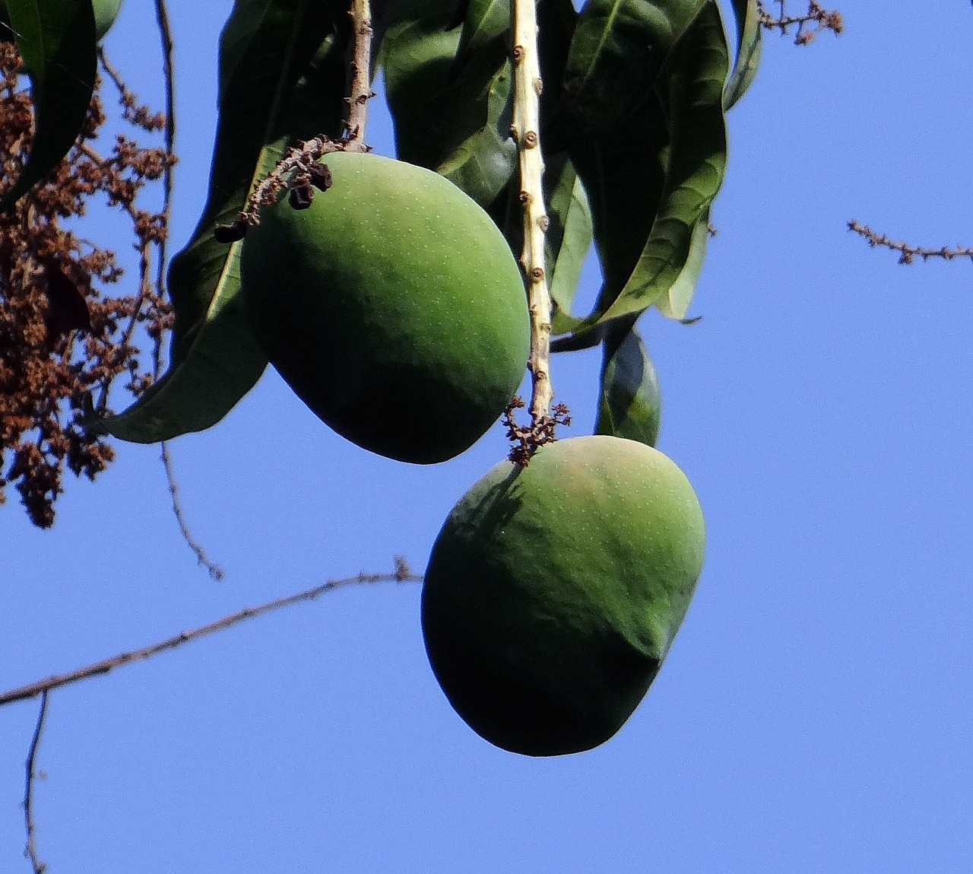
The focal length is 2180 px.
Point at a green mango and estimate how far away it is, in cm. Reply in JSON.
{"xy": [562, 592], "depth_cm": 65.6}
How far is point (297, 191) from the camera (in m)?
0.65
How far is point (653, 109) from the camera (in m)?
0.87
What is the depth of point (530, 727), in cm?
66.8
